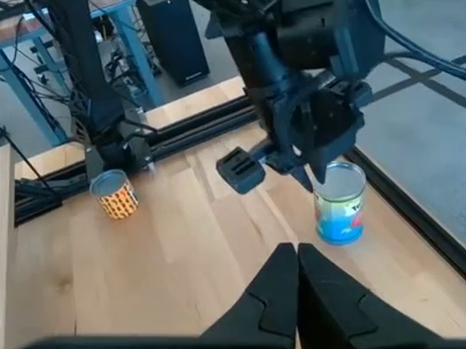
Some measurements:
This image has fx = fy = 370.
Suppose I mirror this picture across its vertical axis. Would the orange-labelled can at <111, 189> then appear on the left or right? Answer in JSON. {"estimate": "right"}
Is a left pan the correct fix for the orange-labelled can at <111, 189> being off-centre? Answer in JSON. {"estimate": "yes"}
